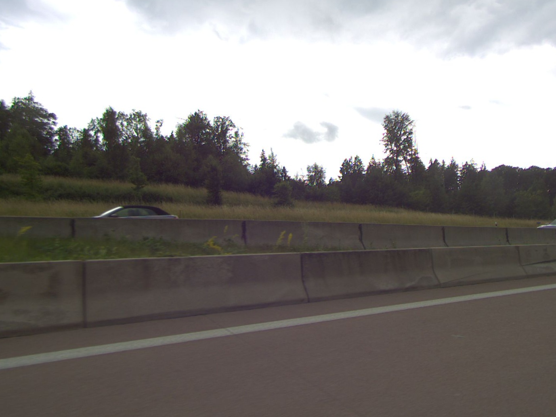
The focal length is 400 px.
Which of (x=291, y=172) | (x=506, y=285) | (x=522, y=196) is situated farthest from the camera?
(x=522, y=196)

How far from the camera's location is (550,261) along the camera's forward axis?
11535 mm

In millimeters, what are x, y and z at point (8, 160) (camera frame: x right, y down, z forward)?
(-30185, -5104, 43973)

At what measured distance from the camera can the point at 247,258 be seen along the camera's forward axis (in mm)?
6475

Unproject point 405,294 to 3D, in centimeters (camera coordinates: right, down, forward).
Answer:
(237, 154, 743)

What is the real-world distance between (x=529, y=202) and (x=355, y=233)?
84.7 m

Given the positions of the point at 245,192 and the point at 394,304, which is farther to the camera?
the point at 245,192

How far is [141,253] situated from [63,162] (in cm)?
5128

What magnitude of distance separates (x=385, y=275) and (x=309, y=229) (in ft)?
8.21

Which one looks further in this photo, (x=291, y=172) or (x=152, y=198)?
(x=291, y=172)

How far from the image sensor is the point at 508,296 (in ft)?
24.8

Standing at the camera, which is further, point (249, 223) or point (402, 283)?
point (249, 223)

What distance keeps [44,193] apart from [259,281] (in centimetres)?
3469

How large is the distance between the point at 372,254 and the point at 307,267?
5.49 feet

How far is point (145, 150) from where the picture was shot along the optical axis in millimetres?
53471

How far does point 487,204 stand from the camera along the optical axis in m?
78.3

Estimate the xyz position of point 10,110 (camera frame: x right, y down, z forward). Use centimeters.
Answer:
(-5317, -1867, 7822)

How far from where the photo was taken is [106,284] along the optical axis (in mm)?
5346

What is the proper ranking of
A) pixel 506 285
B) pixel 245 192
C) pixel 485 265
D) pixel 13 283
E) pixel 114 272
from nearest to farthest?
1. pixel 13 283
2. pixel 114 272
3. pixel 506 285
4. pixel 485 265
5. pixel 245 192

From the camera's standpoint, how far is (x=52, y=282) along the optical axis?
5.01 meters

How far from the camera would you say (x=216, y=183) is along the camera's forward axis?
3945 cm

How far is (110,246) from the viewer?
657cm

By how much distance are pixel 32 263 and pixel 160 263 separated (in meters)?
1.61
